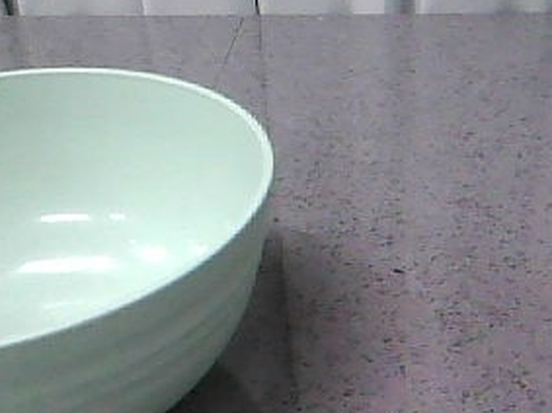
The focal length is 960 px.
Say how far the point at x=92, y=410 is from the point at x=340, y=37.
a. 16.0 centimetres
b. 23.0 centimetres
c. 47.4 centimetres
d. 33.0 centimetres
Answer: c. 47.4 centimetres
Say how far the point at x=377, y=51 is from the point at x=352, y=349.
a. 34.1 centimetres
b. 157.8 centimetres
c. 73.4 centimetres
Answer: a. 34.1 centimetres
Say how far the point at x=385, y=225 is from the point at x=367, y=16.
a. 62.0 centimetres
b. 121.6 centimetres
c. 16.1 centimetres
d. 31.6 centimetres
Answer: d. 31.6 centimetres
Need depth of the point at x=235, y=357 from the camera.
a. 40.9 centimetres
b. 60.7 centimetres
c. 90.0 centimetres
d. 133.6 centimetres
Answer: a. 40.9 centimetres
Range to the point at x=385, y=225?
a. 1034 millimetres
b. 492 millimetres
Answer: b. 492 millimetres
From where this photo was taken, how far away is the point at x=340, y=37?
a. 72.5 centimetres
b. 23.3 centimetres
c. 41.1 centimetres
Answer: a. 72.5 centimetres
